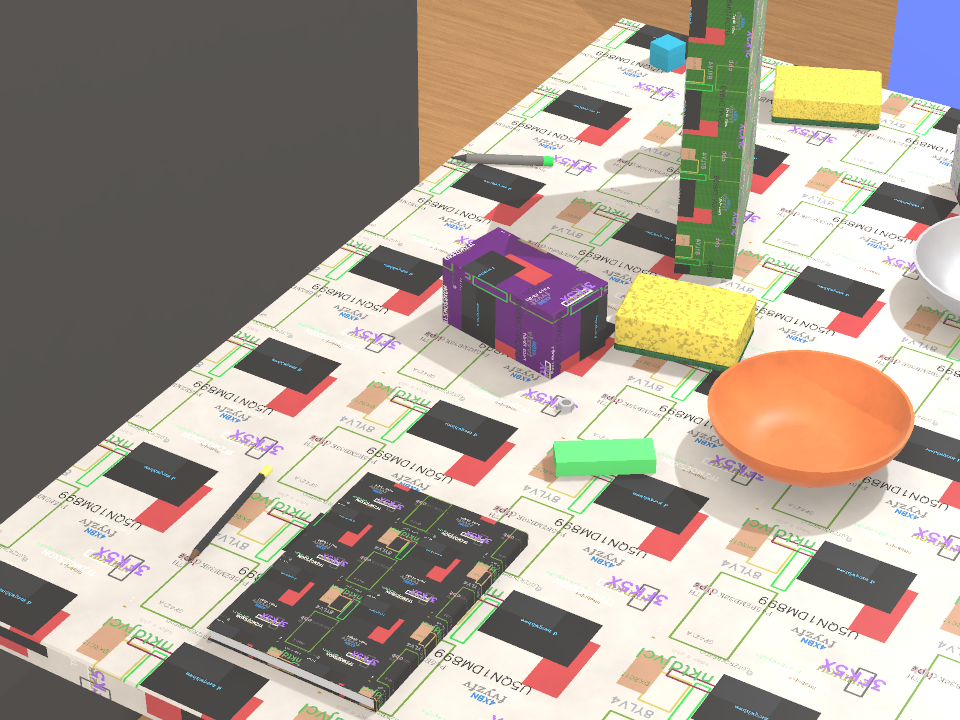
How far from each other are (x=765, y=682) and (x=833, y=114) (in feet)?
2.858

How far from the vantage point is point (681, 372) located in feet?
6.805

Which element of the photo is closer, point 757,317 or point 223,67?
point 757,317

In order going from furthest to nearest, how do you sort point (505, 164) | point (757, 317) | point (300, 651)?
point (505, 164), point (757, 317), point (300, 651)

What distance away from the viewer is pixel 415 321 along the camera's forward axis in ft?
7.019

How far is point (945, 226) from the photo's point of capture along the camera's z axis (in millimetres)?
2201

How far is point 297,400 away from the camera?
6.683ft

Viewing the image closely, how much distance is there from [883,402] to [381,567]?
18.68 inches

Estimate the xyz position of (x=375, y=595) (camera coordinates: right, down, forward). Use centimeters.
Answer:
(-8.2, 18.6, 180.4)

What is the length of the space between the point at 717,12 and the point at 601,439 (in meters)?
0.397

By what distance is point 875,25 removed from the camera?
14.005ft

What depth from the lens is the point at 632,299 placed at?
6.883ft

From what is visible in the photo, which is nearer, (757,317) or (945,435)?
(945,435)

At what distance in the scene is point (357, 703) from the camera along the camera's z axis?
1.721 meters

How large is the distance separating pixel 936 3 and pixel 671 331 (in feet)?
4.690

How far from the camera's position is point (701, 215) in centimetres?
216.5

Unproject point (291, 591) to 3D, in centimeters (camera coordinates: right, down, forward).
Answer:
(-14.9, 18.3, 180.7)
